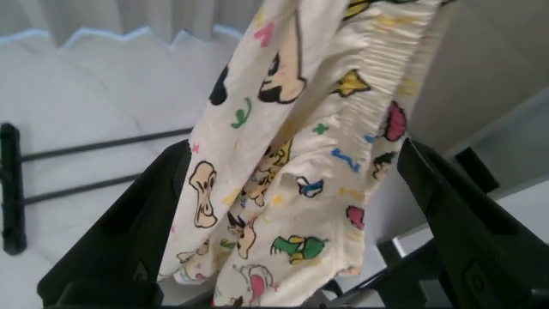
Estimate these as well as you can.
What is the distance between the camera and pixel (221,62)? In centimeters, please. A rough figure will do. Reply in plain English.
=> In camera coordinates, pixel (221,62) has a depth of 130 centimeters.
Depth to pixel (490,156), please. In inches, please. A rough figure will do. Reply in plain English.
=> From the lens, pixel (490,156) is about 52 inches away.
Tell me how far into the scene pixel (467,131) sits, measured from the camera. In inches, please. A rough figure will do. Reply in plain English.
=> The depth of pixel (467,131) is 48 inches.
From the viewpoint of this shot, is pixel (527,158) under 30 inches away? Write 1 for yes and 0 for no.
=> 0
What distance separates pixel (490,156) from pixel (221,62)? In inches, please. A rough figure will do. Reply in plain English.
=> Between pixel (490,156) and pixel (221,62), the distance is 53 inches.
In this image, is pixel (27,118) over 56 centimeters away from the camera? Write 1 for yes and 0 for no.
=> 1
